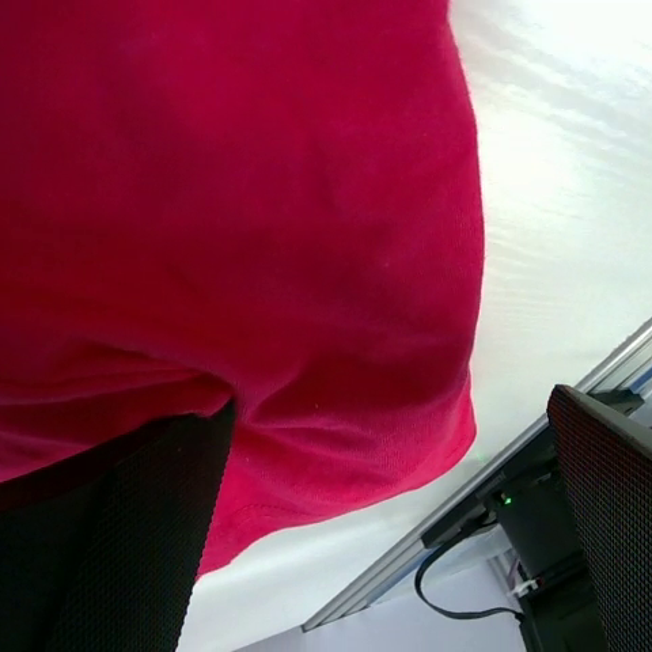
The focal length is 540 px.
**In a straight line, how far is the crimson cloth at [224, 207] from the fingertips? A rough figure will do.**
72 mm

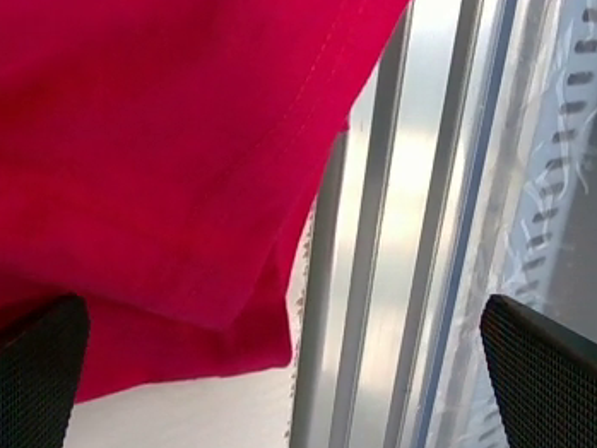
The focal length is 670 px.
**In a straight line, how far is the crimson cloth at [62, 52] from the fingertips? A rough figure will do.**
70 mm

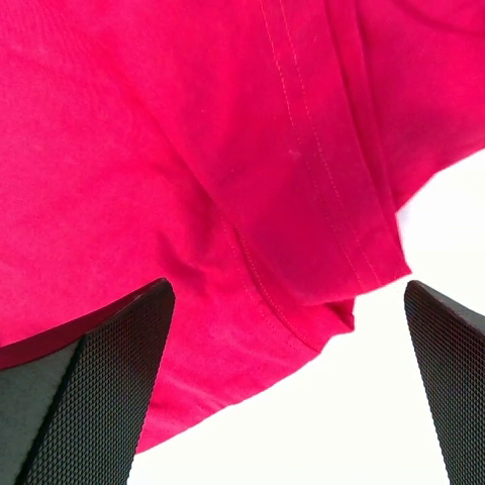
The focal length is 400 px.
**In a straight line, how far is the crimson cloth at [227, 149] from the fingertips? A rough figure will do.**
58 mm

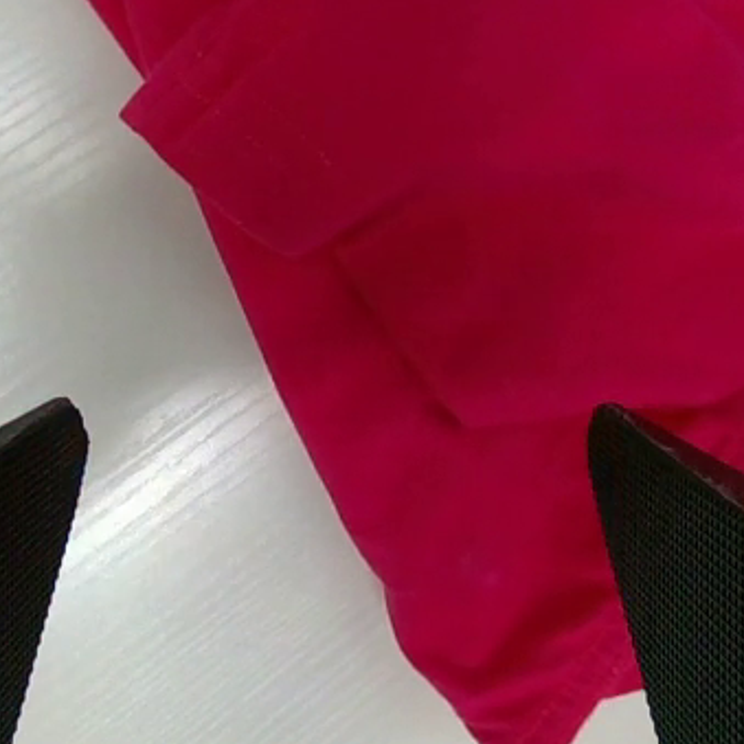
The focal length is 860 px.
**In a straight line, how far is the crimson cloth at [525, 95] from the fingertips? A rough figure will do.**
96 mm

